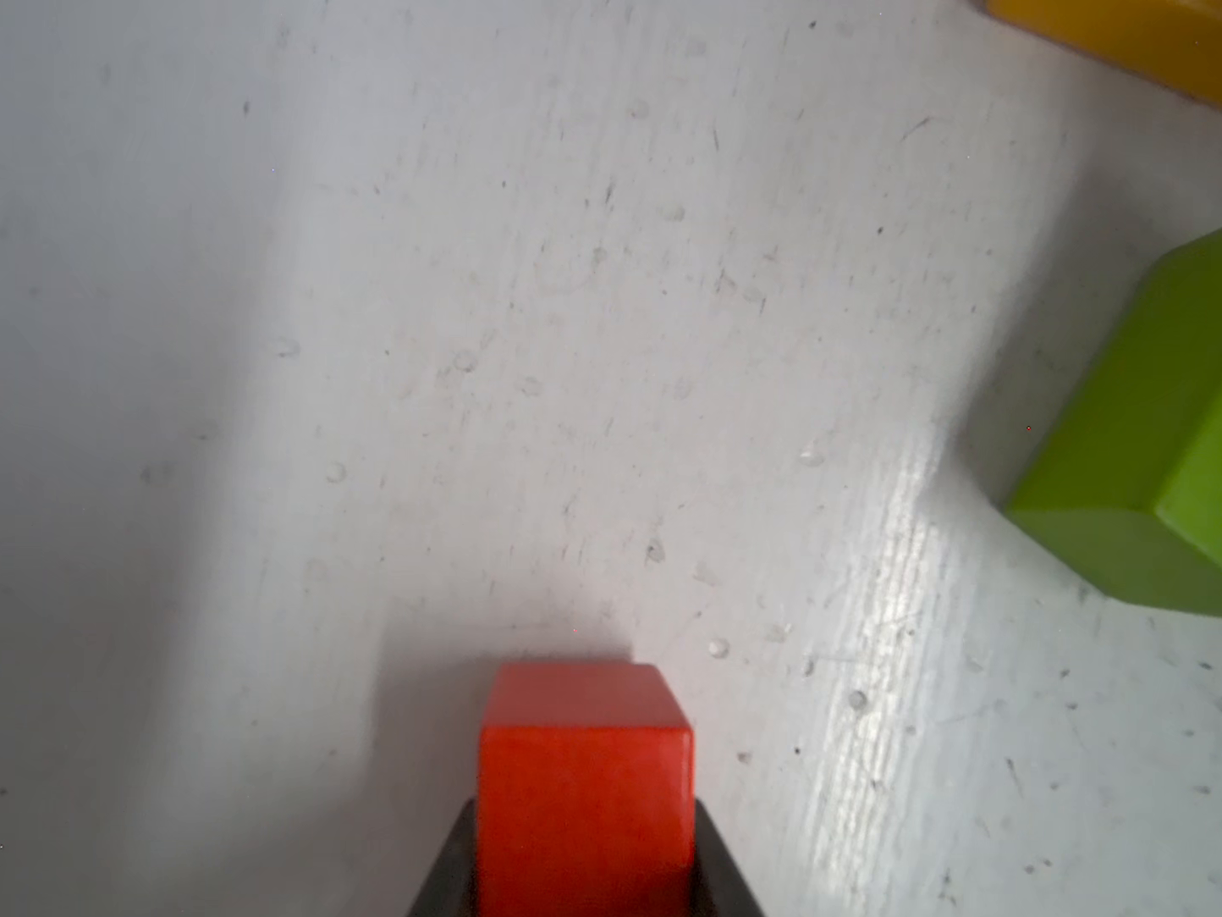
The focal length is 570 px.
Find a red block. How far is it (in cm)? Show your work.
Position in the image: (586, 806)
Endpoints: (477, 838), (693, 840)
Apparent span = sqrt((693 - 477)**2 + (840 - 838)**2) = 216 px
Real span ~ 2.8 cm
Distance from the camera = focal length * real span / apparent span = 570 * 2.8 / 216 = 7.4 cm
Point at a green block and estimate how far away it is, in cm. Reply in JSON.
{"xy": [1202, 481], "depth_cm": 8.9}
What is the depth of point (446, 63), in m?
0.112
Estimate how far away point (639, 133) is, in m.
0.113
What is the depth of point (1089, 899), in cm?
11.1
